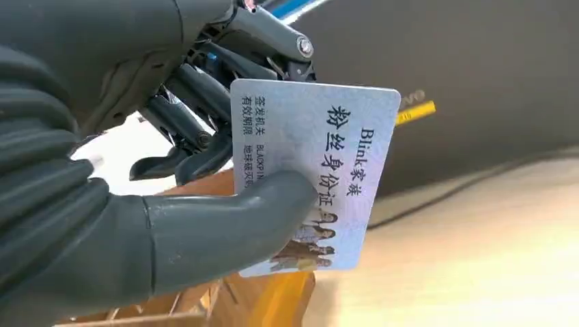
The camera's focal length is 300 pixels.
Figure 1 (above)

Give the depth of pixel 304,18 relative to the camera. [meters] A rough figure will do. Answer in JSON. {"value_m": 0.26}
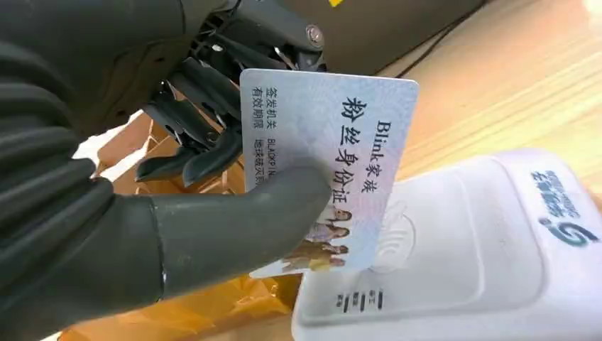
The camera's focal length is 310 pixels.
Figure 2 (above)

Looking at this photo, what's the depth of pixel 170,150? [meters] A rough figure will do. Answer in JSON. {"value_m": 0.24}
